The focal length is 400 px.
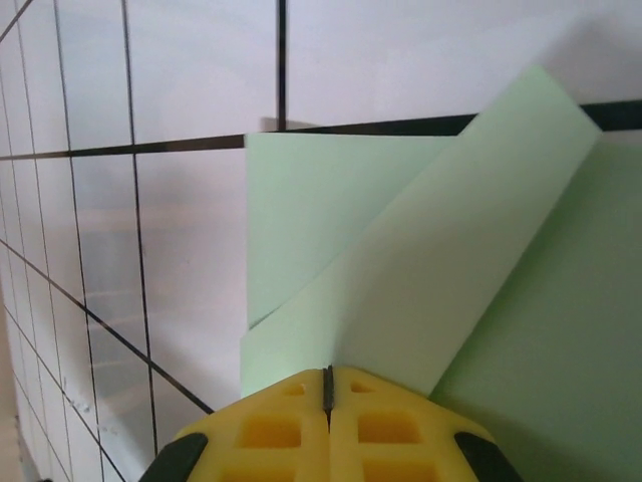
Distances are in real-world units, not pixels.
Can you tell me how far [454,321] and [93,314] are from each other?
0.799 feet

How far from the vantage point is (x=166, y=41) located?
0.461 feet

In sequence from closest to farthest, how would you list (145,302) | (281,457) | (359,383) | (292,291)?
(281,457) → (359,383) → (292,291) → (145,302)

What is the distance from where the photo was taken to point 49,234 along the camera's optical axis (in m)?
0.306

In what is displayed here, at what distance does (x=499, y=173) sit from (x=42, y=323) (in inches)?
17.03

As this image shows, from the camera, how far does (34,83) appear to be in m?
0.281

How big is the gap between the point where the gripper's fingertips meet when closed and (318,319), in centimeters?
1.7

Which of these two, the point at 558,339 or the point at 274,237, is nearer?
the point at 558,339

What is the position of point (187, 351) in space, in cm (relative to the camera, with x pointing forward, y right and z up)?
(16.0, -5.4, -4.3)

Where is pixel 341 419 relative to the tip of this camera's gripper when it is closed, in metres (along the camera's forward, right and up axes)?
(-0.026, 0.001, 0.005)

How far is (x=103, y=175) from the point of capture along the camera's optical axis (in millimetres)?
203

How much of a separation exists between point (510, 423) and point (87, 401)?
30.9cm

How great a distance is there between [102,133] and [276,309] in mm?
146

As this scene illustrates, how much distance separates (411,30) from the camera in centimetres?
7.5

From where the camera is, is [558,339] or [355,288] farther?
[355,288]

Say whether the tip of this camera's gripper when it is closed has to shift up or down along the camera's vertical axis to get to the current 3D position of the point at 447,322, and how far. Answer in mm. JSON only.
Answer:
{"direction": "up", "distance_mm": 20}

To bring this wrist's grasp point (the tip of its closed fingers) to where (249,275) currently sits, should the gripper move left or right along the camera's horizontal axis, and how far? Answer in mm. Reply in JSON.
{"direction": "left", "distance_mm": 24}

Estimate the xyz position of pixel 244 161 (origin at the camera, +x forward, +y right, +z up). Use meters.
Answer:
(0.117, -0.022, 0.025)

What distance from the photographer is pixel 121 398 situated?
0.229 metres

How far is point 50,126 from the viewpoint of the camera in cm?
26.4

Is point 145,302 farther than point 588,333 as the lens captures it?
Yes

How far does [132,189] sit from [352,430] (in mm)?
155

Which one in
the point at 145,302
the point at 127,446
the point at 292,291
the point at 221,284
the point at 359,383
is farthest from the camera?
the point at 127,446

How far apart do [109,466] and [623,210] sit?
32.0cm

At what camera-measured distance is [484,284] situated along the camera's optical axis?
70 mm

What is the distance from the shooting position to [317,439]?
62mm

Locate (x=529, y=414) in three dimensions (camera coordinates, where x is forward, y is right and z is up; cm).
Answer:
(6.8, 3.6, -2.9)
